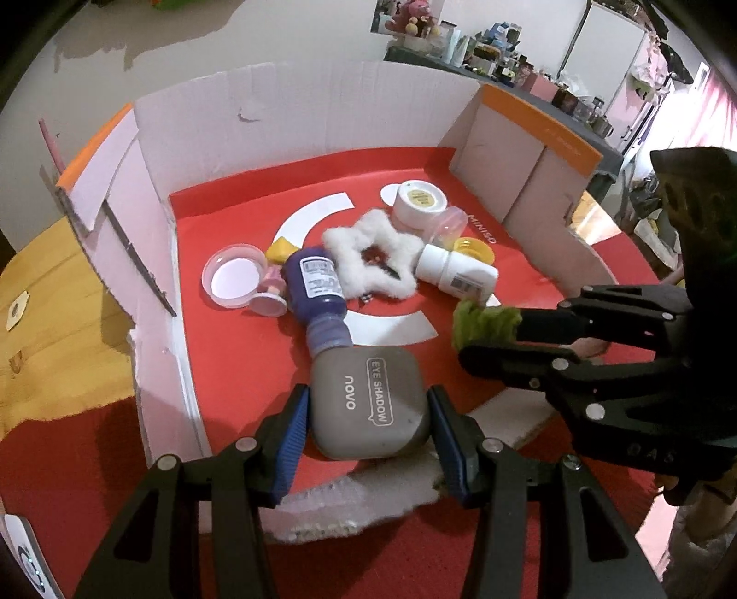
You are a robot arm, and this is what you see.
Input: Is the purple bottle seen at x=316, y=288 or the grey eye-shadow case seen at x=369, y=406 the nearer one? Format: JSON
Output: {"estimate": "grey eye-shadow case"}
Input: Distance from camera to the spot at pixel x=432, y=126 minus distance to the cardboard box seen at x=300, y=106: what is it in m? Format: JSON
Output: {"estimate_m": 0.054}
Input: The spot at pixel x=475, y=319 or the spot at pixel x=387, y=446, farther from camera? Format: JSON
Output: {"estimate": "spot at pixel x=475, y=319"}
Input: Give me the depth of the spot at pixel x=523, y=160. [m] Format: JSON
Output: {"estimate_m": 0.181}
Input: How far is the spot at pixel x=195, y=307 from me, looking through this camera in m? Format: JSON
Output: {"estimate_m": 0.144}
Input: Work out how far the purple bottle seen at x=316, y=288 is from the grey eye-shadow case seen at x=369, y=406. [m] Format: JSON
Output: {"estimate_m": 0.060}
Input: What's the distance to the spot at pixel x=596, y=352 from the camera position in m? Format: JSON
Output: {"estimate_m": 0.124}
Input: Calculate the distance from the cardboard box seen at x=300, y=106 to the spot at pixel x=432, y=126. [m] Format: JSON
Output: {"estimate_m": 0.119}
